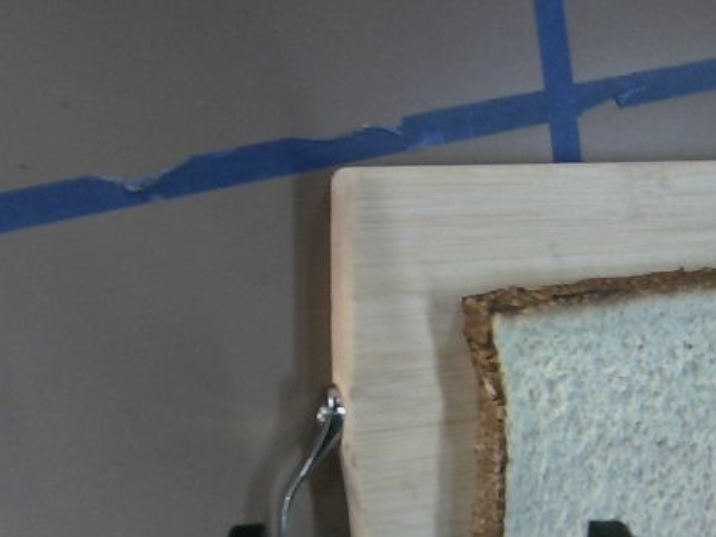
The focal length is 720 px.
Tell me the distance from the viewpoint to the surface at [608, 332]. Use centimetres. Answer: It's roughly 20 cm from the lens.
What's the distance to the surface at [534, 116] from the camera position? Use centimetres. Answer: Depth: 22 cm.
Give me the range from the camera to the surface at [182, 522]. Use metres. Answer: Estimated at 0.21 m.
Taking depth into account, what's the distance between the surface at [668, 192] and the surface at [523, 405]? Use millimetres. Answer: That's roughly 82 mm.
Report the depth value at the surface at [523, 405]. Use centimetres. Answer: Roughly 20 cm from the viewpoint.
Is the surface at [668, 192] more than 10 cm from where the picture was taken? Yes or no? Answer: yes
